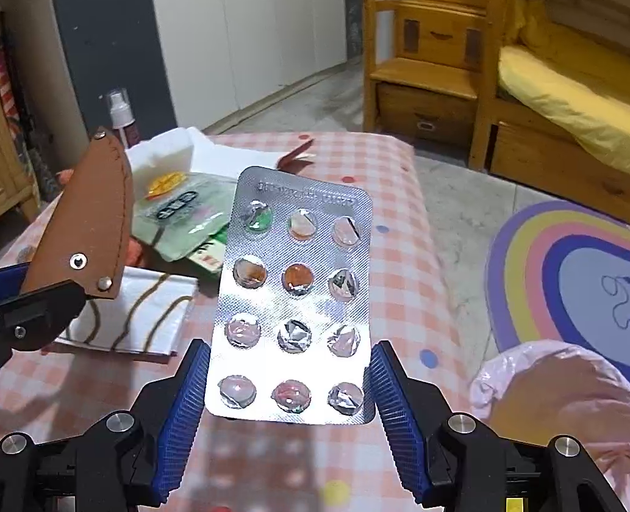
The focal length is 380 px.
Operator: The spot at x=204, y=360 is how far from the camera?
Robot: 0.108 meters.
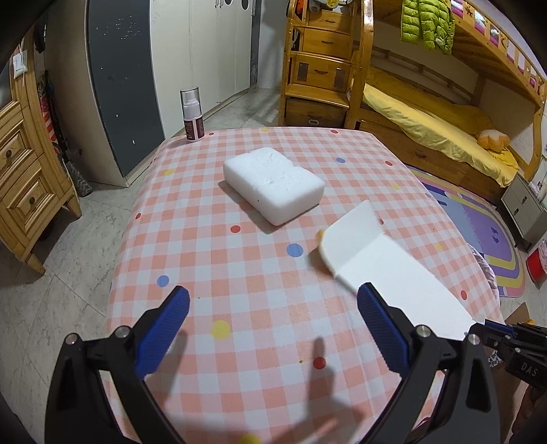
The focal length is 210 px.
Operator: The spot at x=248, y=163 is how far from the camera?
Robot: 0.225 meters.
